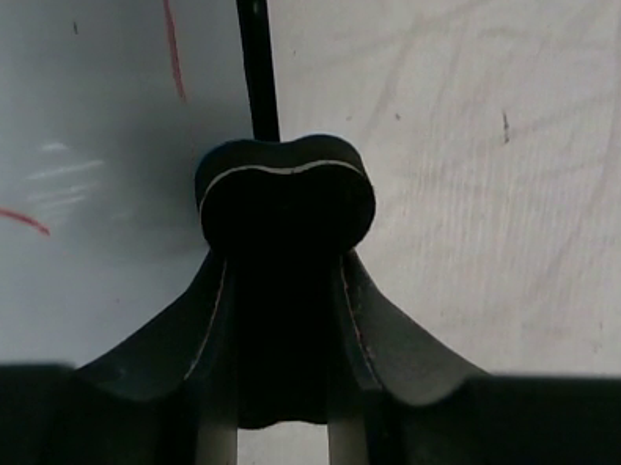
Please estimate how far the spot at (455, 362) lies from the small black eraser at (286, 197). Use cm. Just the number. 6.2
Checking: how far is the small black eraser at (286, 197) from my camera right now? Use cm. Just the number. 13.6
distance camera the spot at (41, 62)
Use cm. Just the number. 20.2
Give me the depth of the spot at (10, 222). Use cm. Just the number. 21.0
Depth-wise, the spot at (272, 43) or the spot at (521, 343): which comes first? spot at (272, 43)
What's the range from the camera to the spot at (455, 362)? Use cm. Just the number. 8.4
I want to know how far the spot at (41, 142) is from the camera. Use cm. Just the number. 20.8
